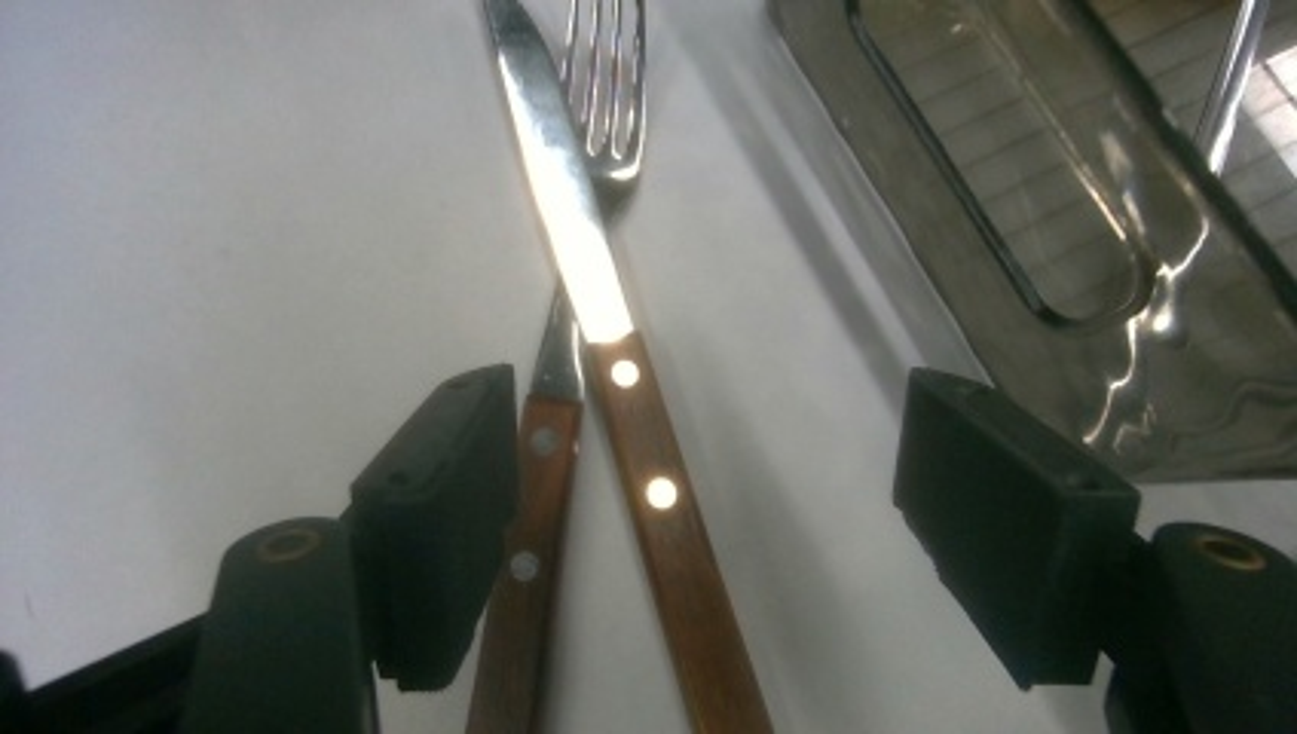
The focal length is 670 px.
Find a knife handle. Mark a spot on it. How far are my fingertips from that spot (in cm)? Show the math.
Where the fingertips would meet: pixel (700, 406), depth: about 11.2 cm
Knife handle: pixel (695, 613), depth: about 13.8 cm
Ahead = object depth - fingertip depth = 13.8 - 11.2 = 2.6 cm
Right of the fingertips: about 0.1 cm
Down from the fingertips: about 4.4 cm
Total distance = sqrt(ahead^2 + right^2 + down^2) = sqrt(2.6^2 + 0.1^2 + 4.4^2) = 5.1 cm
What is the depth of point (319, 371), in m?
0.161
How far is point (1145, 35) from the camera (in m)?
0.173
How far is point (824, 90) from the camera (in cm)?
16.8
